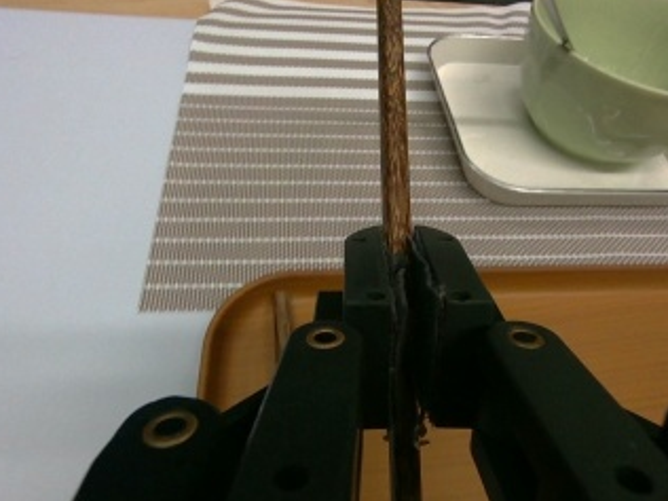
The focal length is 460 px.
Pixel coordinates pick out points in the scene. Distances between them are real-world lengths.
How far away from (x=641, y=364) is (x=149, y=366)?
202 mm

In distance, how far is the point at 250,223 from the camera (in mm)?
225

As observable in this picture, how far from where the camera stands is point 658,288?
8.31 inches

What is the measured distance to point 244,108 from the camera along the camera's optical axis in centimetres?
27.9

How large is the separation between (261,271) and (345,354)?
0.14m

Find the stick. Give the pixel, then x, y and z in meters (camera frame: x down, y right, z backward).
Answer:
(394, 125), at (-0.031, 0.015, -0.114)

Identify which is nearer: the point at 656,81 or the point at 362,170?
the point at 362,170

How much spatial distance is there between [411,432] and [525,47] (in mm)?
241

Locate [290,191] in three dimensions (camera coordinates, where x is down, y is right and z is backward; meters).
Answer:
(-0.031, -0.022, -0.239)

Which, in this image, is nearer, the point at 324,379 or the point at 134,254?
the point at 324,379

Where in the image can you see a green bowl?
(637, 83)

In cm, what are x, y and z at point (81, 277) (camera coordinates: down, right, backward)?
(1.2, -10.8, -20.1)

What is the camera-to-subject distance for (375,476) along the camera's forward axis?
0.16 metres

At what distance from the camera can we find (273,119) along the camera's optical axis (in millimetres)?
274

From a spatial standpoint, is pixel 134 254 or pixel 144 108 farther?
pixel 144 108

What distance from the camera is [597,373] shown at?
0.18 m

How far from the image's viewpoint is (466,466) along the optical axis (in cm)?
16.0

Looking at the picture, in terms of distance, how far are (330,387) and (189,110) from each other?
0.820ft

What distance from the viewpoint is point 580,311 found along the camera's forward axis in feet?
0.66
